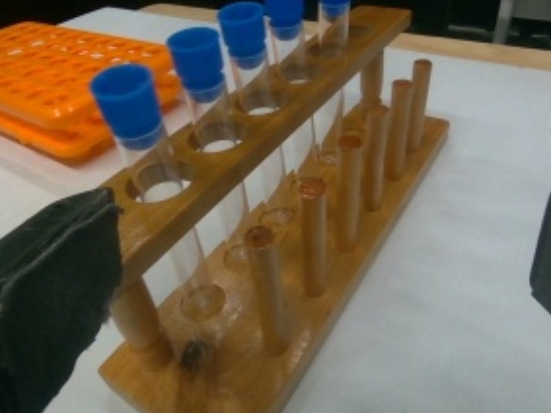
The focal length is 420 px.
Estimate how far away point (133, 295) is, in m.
0.132
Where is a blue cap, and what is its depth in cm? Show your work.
Location: (195, 49)
Edges: (189, 28), (207, 87)
Apparent span = sqrt((207 - 189)**2 + (87 - 28)**2) = 62 px
Actual span ~ 2.0 cm
Depth = focal length * actual span / apparent span = 420 * 2.0 / 62 = 13.5 cm
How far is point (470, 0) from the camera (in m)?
1.949
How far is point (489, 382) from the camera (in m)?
0.160
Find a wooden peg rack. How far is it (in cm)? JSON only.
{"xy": [244, 380], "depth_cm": 15.7}
